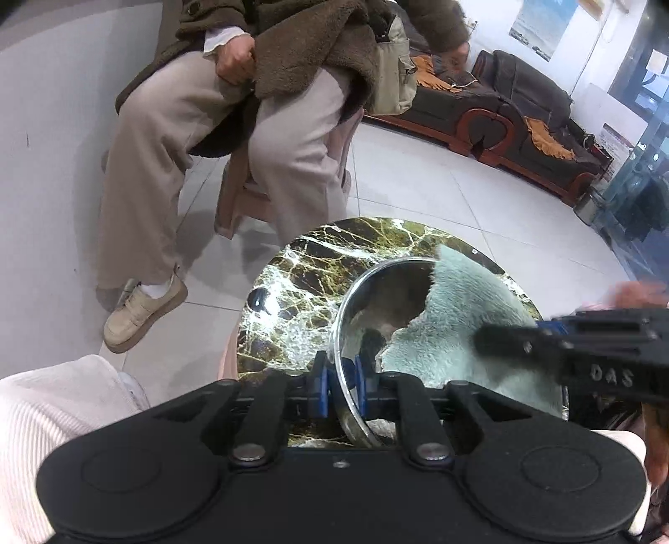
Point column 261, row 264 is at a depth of 917 millimetres.
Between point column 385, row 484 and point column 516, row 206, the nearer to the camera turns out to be point column 385, row 484.
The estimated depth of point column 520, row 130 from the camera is 1679 millimetres.
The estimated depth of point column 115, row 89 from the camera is 431 millimetres.
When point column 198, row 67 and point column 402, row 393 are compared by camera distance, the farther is point column 198, row 67.
